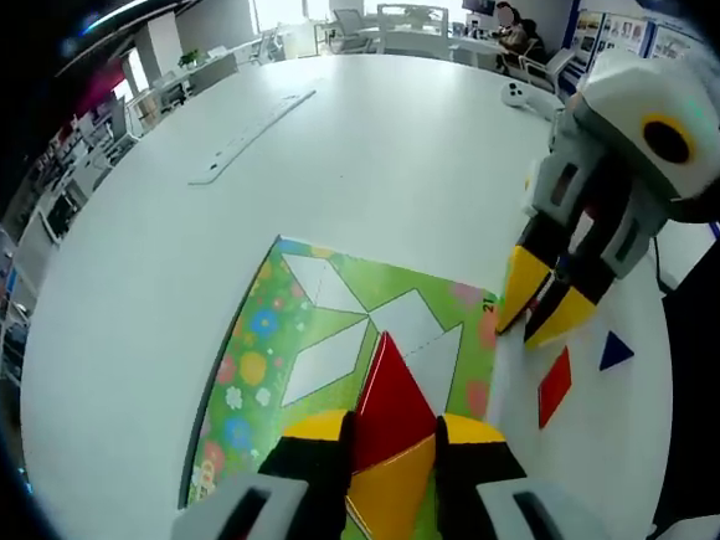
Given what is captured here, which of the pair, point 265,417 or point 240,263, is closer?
point 265,417

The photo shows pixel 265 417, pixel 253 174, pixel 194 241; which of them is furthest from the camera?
pixel 253 174

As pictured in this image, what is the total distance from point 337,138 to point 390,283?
0.761ft

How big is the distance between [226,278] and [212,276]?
0.66 inches

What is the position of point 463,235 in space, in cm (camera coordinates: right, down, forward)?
(8.6, -3.1, 20.8)

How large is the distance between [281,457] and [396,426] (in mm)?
62

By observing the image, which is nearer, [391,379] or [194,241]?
[391,379]

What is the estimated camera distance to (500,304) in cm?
14.0

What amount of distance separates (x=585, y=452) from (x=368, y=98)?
21.09 inches

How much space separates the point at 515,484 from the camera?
0.045m

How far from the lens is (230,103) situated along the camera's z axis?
473mm

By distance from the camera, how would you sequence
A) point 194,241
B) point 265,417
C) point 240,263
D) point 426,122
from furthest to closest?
point 426,122 → point 194,241 → point 240,263 → point 265,417

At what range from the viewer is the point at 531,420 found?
12.5 centimetres

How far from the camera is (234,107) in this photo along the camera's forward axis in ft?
1.472

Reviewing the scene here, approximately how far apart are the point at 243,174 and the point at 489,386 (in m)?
0.325

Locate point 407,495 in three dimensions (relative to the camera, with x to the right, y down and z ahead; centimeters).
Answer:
(2.0, 10.9, 9.0)

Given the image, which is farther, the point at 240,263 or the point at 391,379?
the point at 240,263

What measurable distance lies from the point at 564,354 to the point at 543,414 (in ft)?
0.164

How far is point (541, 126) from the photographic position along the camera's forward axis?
13.67 inches

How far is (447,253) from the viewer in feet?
0.650

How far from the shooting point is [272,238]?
0.719 ft

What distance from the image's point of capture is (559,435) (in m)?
0.114

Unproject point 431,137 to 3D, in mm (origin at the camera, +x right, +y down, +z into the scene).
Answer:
(86, -173, 298)
